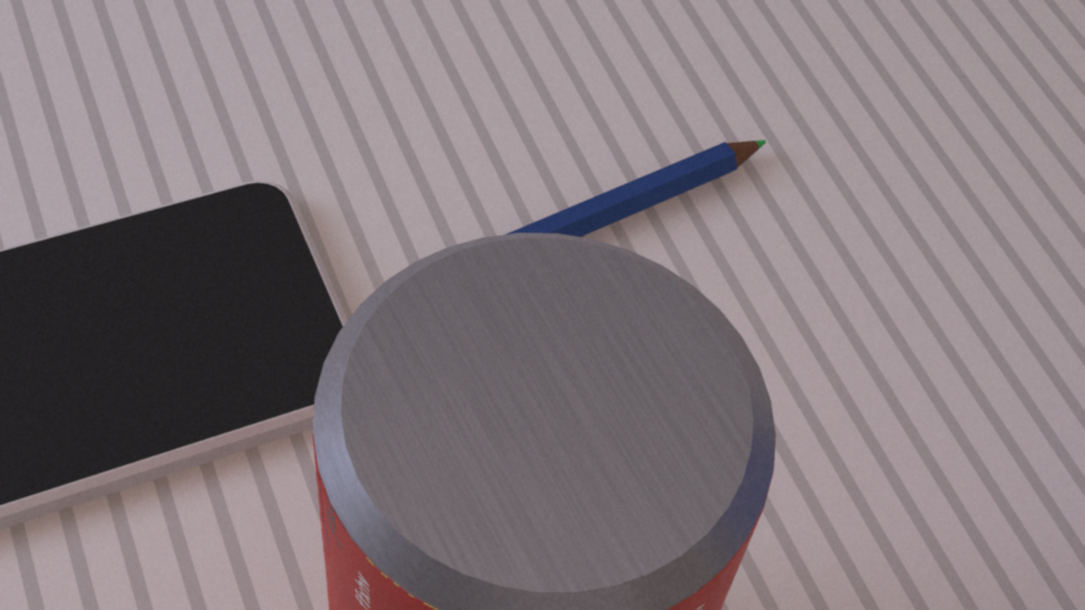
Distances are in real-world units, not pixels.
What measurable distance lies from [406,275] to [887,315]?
7.34 inches

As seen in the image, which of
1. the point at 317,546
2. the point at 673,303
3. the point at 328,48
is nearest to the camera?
the point at 673,303

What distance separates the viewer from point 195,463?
0.34 m

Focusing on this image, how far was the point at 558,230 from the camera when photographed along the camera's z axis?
0.38 m

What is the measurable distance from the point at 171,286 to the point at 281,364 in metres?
0.03

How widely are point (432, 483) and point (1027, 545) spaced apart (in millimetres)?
190

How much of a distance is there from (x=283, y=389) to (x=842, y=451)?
130mm

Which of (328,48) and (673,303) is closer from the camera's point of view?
(673,303)

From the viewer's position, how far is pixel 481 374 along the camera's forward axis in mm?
214

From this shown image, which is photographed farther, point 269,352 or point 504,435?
point 269,352

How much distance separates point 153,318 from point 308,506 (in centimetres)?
5.8

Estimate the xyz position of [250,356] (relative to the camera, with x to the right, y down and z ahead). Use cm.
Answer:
(-6.7, 1.2, 34.7)

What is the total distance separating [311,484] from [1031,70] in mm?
237

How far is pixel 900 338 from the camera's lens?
0.37 metres

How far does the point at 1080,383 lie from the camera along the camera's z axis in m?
0.37

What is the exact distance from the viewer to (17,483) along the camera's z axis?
0.32m

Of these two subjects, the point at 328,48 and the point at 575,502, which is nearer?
the point at 575,502

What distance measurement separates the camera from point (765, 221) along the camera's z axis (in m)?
0.39

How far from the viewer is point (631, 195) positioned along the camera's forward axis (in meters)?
0.38

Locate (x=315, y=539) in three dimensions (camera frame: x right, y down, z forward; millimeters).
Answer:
(-50, 51, 331)

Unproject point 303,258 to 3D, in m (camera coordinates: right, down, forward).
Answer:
(-0.058, -0.011, 0.364)

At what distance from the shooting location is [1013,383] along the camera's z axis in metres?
0.37

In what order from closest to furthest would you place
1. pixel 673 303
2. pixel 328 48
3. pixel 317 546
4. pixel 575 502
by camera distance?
pixel 575 502
pixel 673 303
pixel 317 546
pixel 328 48
